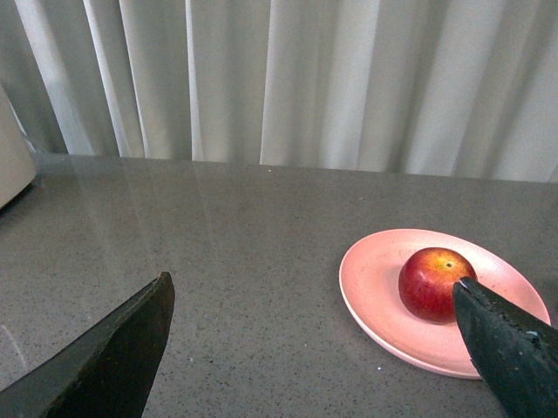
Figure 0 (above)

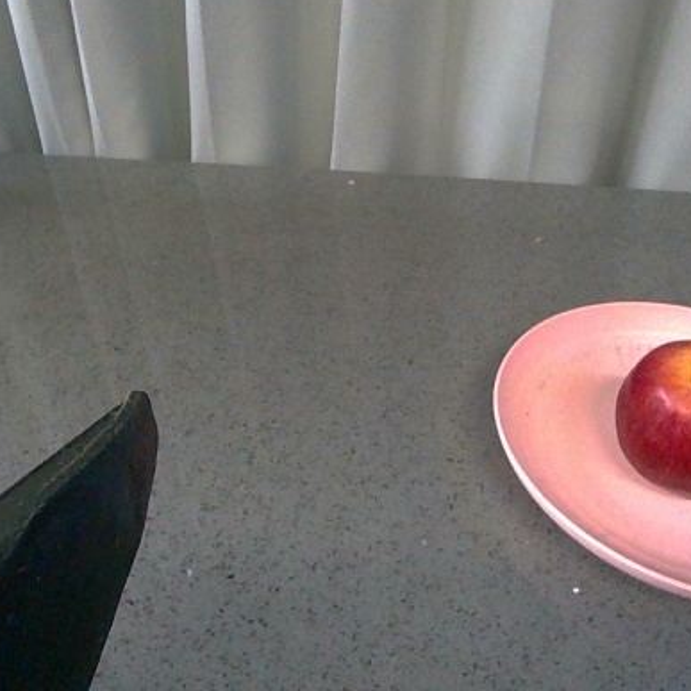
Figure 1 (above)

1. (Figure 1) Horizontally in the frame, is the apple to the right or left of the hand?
right
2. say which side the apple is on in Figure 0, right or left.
right
